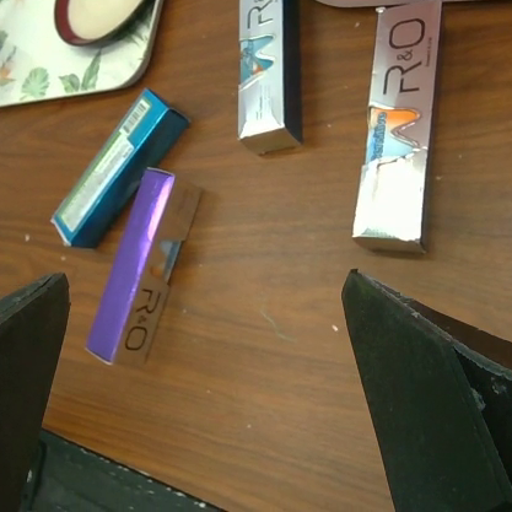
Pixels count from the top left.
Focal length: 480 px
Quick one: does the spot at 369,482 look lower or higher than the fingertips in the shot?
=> lower
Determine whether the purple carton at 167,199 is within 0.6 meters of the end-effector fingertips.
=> yes
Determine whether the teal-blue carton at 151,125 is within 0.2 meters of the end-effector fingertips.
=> no
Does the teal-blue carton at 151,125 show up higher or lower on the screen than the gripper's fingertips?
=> higher
